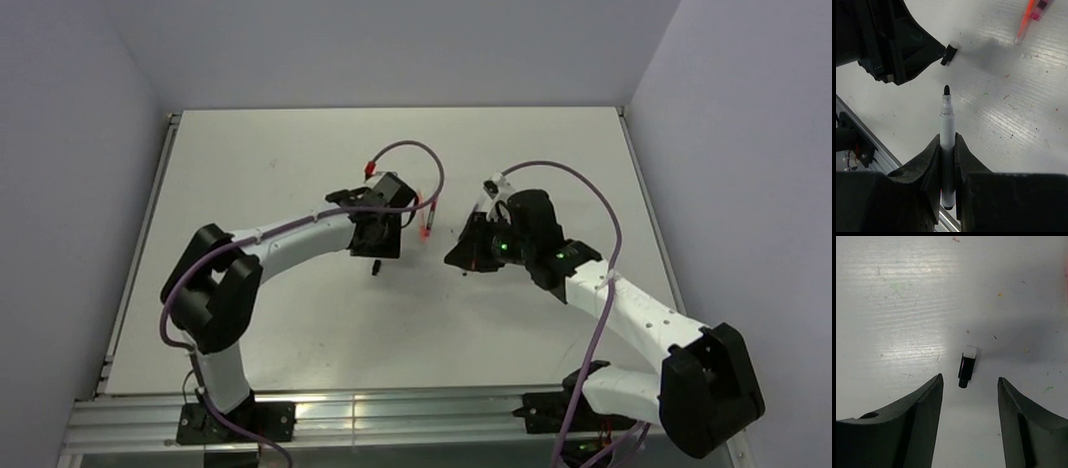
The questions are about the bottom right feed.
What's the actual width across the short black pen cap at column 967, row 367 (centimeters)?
Best guess: 1.3 cm.
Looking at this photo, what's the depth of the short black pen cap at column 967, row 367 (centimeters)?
18.5 cm from the camera.
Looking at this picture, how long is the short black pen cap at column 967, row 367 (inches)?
Around 1.6 in, longest side.
